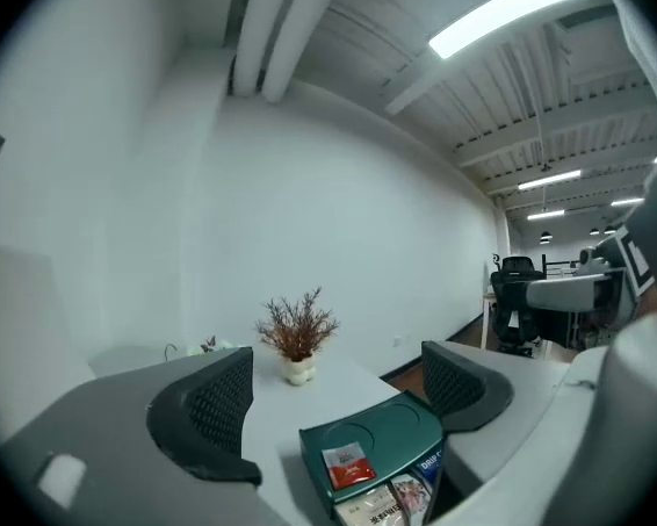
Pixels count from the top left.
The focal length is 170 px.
Of pixel [257, 377] and pixel [201, 329], which one is farther from the camera?

Pixel [201, 329].

Of pixel [260, 222] and pixel [389, 221], which one is farther from the camera?

Pixel [389, 221].

Of pixel [246, 389] and pixel [469, 321], which one is farther from the camera?

Pixel [469, 321].

Find the depth of pixel [450, 311]. (in millimeters)

1882 mm.

